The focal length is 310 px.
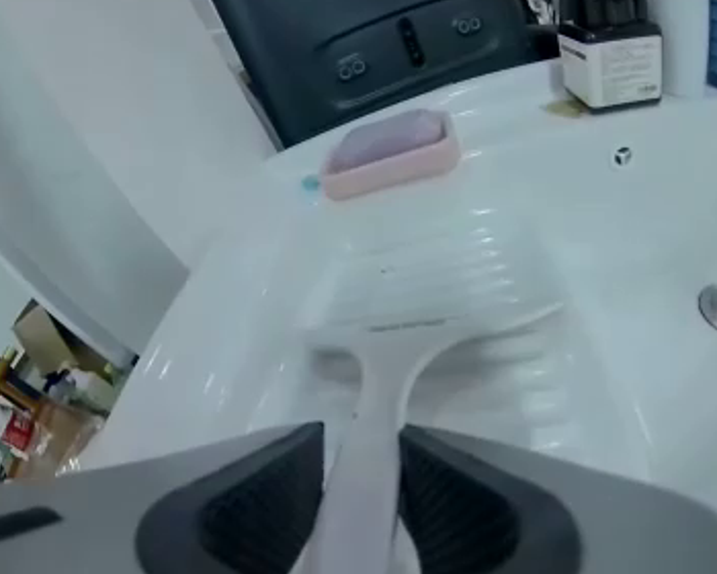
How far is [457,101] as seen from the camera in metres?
0.255

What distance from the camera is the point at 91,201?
0.604 ft

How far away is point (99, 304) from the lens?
27.4 cm

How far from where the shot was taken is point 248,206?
299 millimetres

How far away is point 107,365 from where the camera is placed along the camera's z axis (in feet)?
3.090

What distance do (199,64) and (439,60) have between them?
1.318 feet

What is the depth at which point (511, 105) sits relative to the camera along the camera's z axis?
23.4 cm

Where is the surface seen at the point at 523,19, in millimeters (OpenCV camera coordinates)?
(323, -532, 446)

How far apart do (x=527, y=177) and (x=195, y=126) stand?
29.1 centimetres

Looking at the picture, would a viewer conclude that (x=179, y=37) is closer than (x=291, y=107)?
Yes

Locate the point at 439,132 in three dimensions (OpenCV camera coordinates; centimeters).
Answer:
(6.3, -12.2, 22.2)

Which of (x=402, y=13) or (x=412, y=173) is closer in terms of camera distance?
(x=412, y=173)

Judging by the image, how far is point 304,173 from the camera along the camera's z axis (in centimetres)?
29.9

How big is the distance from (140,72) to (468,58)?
1.711ft

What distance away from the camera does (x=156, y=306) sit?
262 mm

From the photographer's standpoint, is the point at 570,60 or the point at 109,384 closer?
the point at 570,60

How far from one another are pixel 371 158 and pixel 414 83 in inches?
14.53
